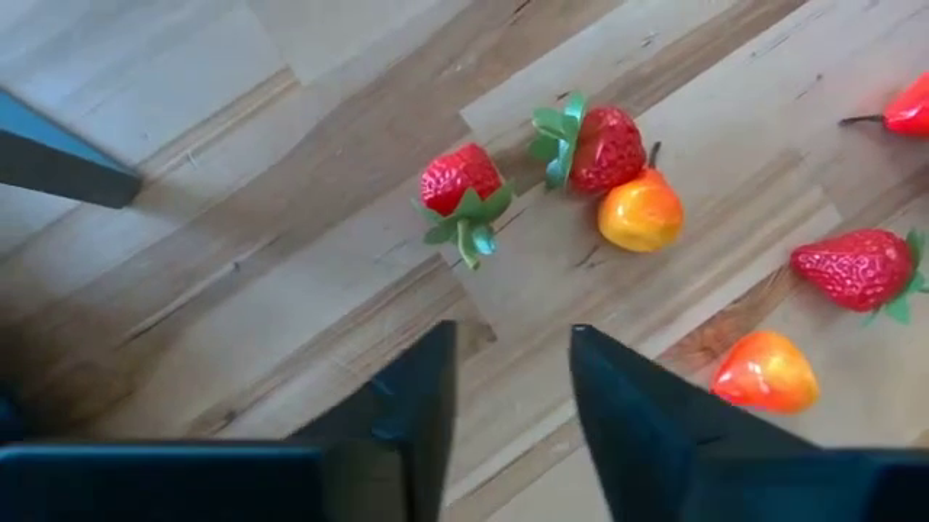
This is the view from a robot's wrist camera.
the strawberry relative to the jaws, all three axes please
1.3 centimeters left; 2.5 centimeters up; 7.0 centimeters forward

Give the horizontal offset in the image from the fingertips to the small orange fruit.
5.3 centimeters right

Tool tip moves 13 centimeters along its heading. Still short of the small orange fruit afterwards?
no

